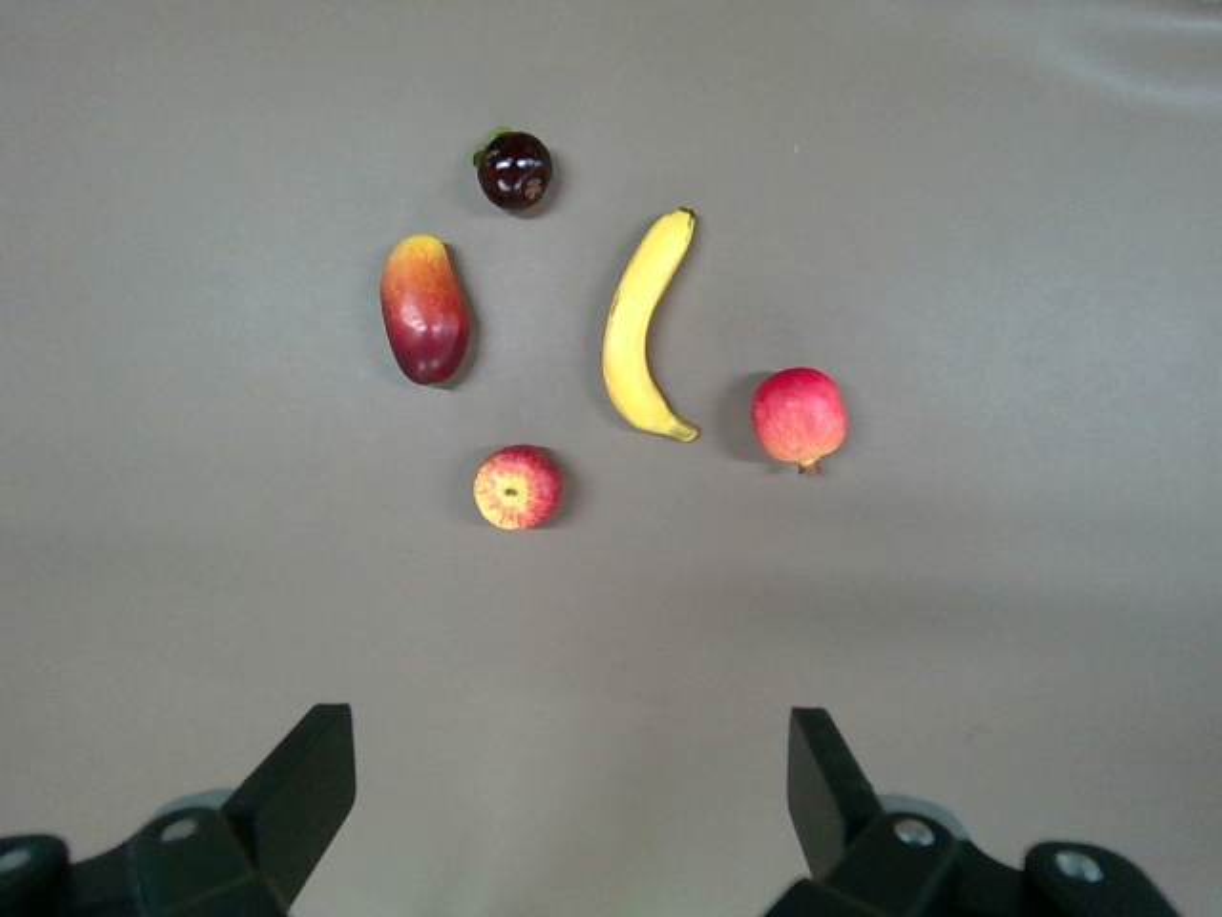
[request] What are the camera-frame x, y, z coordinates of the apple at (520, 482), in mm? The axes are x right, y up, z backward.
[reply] [-77, -12, -590]
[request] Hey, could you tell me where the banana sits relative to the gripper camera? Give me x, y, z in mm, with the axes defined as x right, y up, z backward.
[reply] [15, 61, -613]
